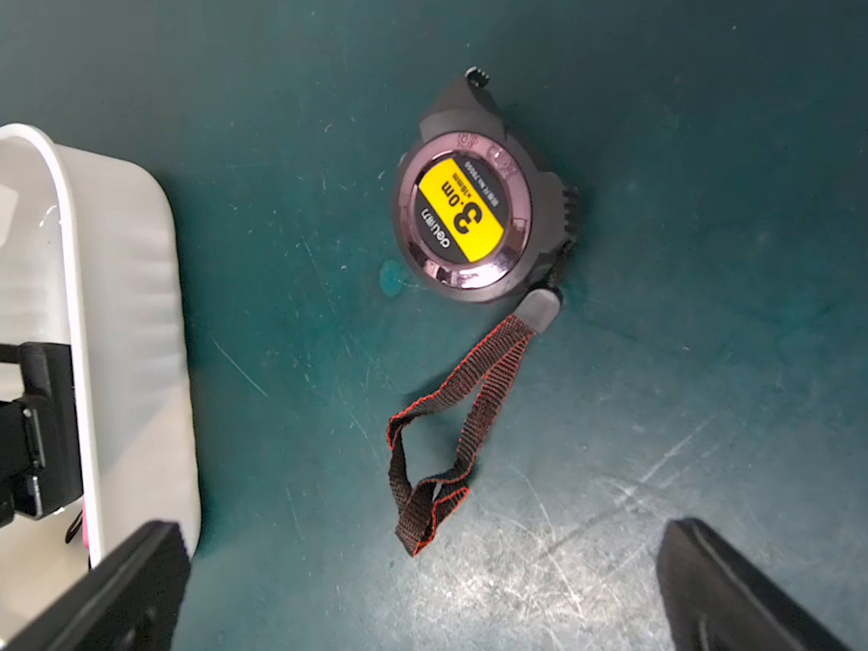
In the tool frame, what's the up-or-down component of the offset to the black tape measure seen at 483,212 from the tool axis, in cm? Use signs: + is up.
+2.7
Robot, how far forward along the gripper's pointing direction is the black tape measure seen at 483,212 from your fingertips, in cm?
9.6
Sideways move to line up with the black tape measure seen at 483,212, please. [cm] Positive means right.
+2.3
